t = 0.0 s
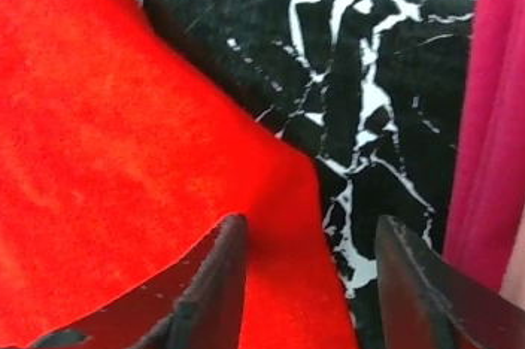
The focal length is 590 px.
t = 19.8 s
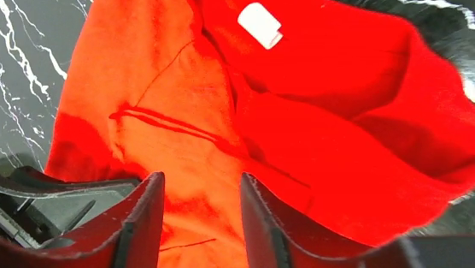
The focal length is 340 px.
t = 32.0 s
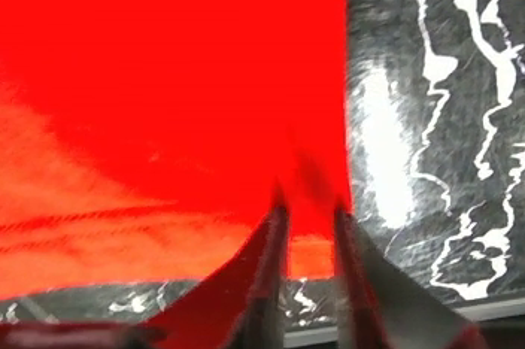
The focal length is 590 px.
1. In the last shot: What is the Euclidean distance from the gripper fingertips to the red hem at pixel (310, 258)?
2.1 cm
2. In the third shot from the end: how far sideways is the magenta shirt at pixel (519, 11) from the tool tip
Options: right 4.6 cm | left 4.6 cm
right 4.6 cm
